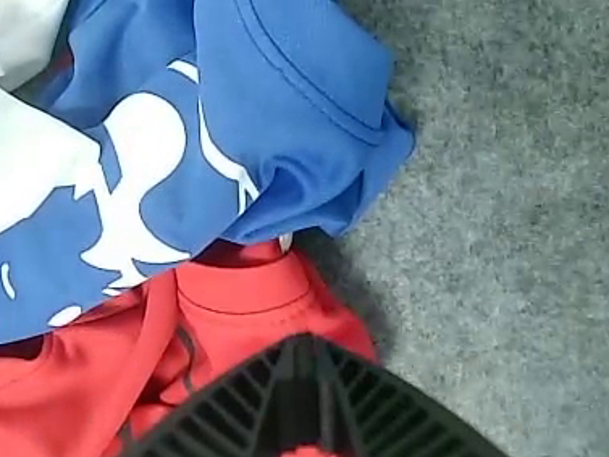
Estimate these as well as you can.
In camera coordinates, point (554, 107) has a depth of 252 millimetres.
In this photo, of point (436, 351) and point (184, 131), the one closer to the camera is point (184, 131).
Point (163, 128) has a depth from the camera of 227 millimetres.
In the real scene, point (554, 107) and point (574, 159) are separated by 19 millimetres, point to point.
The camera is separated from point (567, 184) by 252 millimetres.
